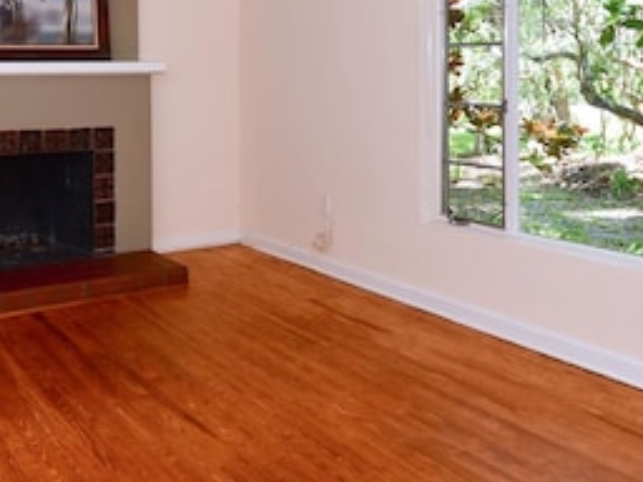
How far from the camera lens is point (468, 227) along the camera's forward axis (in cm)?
469

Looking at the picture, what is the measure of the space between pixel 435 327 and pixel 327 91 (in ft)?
5.70

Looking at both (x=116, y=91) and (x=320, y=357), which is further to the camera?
(x=116, y=91)

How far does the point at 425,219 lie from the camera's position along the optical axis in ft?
16.0

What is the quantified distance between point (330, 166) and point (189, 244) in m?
1.38

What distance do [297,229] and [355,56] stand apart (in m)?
1.32

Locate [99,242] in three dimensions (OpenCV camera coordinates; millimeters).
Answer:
(-1491, 9, 5573)

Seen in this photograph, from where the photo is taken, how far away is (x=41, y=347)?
4082mm

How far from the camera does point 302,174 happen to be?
580cm

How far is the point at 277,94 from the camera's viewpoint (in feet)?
19.5

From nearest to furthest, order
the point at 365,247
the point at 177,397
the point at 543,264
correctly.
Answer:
the point at 177,397 < the point at 543,264 < the point at 365,247

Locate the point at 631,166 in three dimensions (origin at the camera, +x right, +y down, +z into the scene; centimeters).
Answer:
(142, -36, 420)

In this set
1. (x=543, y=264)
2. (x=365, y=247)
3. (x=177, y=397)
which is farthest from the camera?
(x=365, y=247)

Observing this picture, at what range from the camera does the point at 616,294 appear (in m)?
3.93

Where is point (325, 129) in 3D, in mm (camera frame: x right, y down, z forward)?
(11, -728, 5534)

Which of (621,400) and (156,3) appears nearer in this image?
(621,400)

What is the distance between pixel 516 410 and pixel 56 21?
12.0ft

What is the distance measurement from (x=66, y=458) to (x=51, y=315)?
1788 millimetres

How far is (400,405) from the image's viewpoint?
355 centimetres

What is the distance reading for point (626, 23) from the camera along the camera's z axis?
4044 mm

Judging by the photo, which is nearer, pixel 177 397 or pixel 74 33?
pixel 177 397

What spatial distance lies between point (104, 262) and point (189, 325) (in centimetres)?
112

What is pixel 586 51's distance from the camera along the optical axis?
4.23 meters
